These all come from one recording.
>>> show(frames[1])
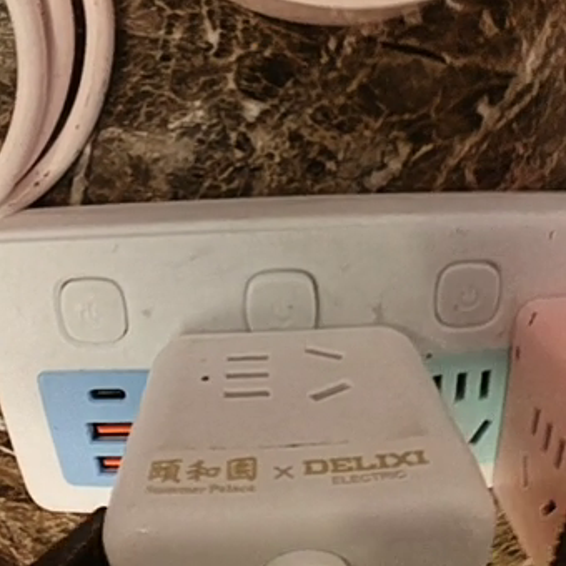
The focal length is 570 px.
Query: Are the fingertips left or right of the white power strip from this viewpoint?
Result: Right.
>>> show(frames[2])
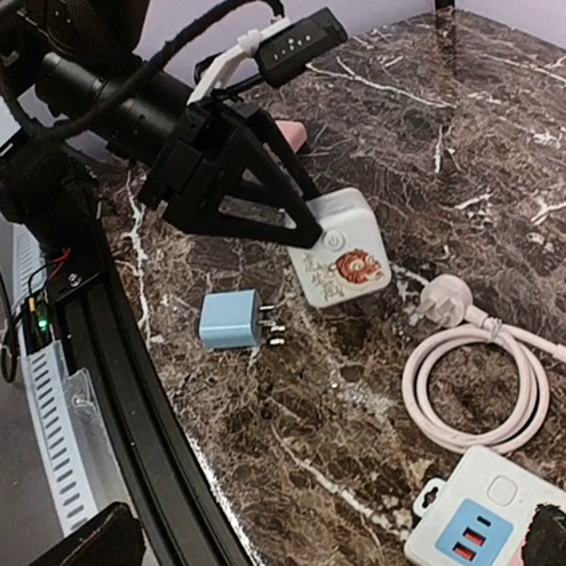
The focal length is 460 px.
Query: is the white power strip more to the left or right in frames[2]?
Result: Right.
